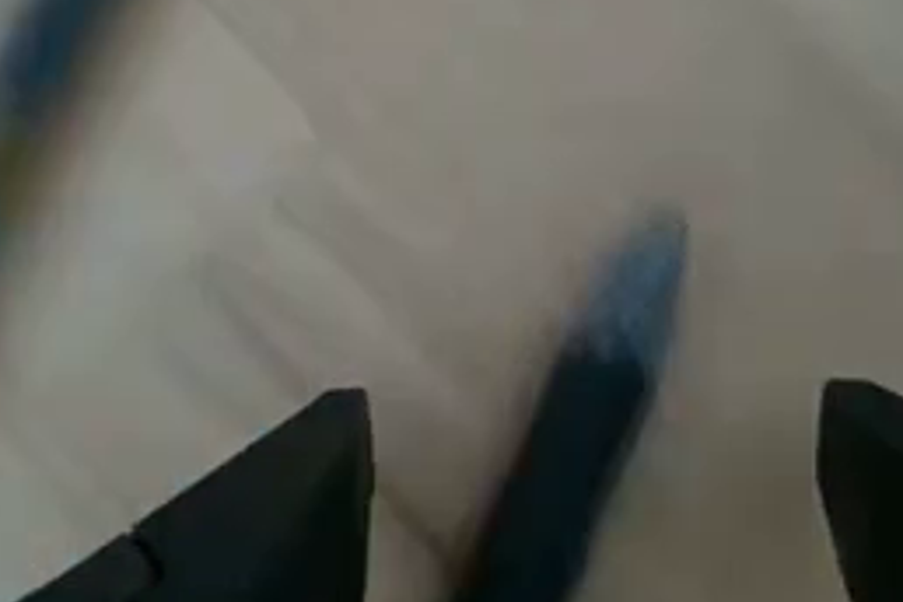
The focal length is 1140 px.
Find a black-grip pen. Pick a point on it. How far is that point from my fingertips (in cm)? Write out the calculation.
Where the fingertips would meet: at (590, 419), depth: about 11.0 cm
Black-grip pen: at (547, 498), depth: about 11.0 cm
Ahead = object depth - fingertip depth = 11.0 - 11.0 = 0.0 cm
Right of the fingertips: about -0.4 cm
Down from the fingertips: about 0.8 cm
Distance = sqrt(ahead^2 + right^2 + down^2) = sqrt(0.0^2 + (-0.4)^2 + 0.8^2) = 0.9 cm
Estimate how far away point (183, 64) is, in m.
0.121
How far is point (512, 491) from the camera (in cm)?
11.1
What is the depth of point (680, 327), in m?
0.113
